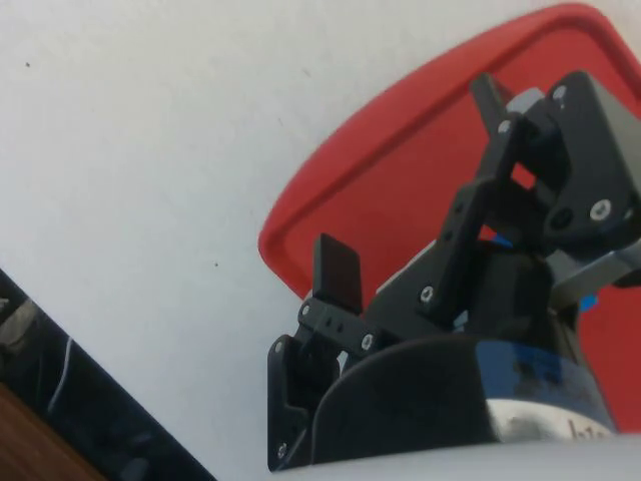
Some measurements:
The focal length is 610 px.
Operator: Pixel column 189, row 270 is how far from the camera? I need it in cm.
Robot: 47.3
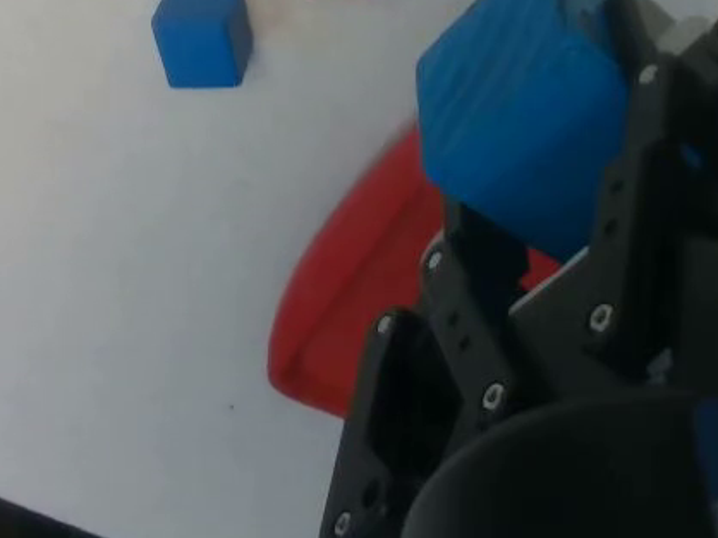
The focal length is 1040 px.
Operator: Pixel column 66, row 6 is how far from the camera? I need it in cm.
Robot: 41.4
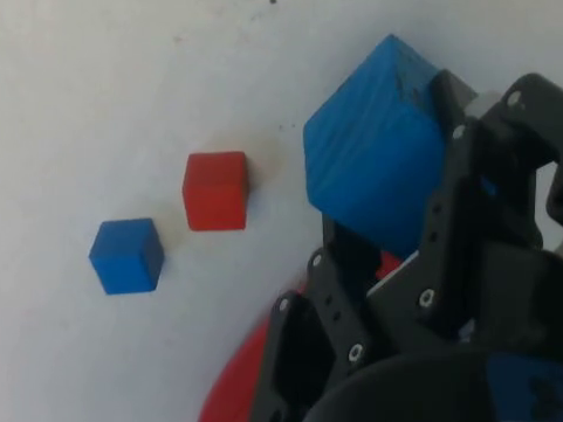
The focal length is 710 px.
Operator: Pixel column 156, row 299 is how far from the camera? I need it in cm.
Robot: 43.4
